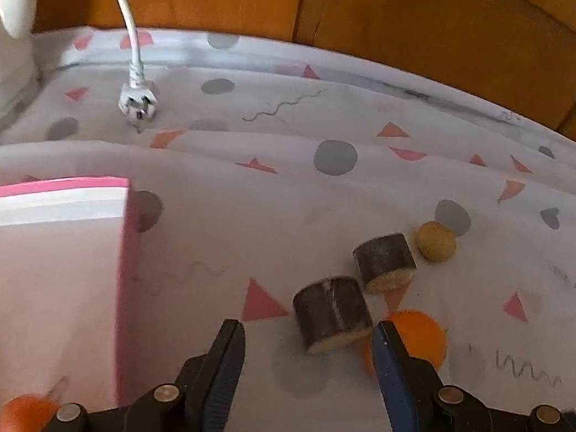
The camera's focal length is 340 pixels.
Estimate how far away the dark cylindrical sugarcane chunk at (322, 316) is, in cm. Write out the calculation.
Real span ~ 3.2 cm
Endpoints: (298, 325), (364, 302)
Span in pixels = sqrt((364 - 298)**2 + (325 - 302)**2) = 70 px
Distance = focal length * real span / span in pixels = 340 * 3.2 / 70 = 15.5 cm
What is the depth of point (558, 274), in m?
0.242
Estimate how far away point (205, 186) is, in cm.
20.4
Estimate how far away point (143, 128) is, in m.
0.232
